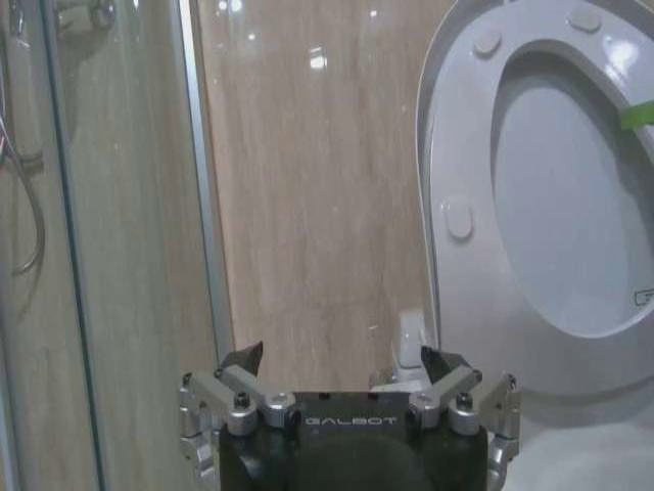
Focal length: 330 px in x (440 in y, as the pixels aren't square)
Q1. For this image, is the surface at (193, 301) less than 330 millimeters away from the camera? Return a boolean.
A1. False

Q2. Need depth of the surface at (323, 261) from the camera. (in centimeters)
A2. ~75.2 centimeters.

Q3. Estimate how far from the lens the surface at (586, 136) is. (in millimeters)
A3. ~451 millimeters.

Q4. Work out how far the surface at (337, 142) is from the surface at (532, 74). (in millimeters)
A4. ~395 millimeters.

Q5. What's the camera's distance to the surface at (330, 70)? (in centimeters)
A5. ~75.6 centimeters.

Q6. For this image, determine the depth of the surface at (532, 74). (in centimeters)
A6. ~46.3 centimeters.

